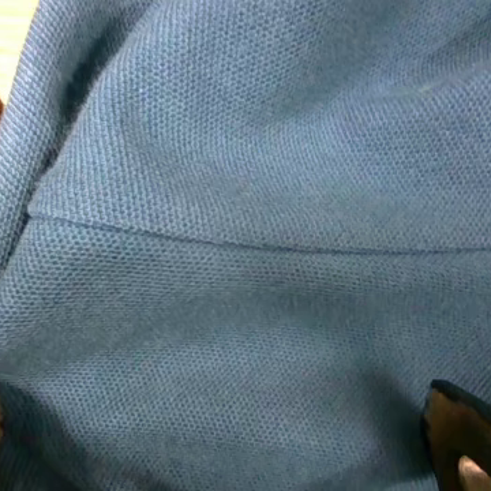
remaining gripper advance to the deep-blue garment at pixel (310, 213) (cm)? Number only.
2.5
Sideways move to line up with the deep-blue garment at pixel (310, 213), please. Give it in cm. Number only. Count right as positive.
2.3
